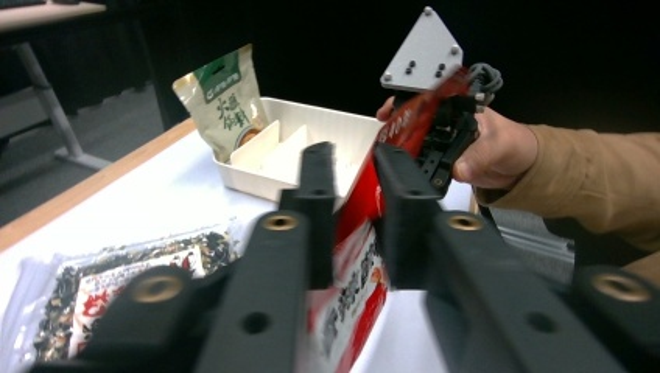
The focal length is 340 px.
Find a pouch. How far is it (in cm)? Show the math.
Pixel: (226, 101)
Opposite edges: (209, 62), (249, 133)
Size in the image = √((249 - 209)² + (133 - 62)²) = 81 px
Real size ≈ 11.8 cm
Distance = focal length · real size / size in the image = 340 · 11.8 / 81 = 49.5 cm
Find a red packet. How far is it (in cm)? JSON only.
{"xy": [361, 272], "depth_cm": 12.3}
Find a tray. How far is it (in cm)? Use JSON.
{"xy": [312, 128], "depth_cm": 53.5}
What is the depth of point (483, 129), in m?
0.28
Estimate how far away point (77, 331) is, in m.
0.30
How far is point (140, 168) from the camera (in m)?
0.54
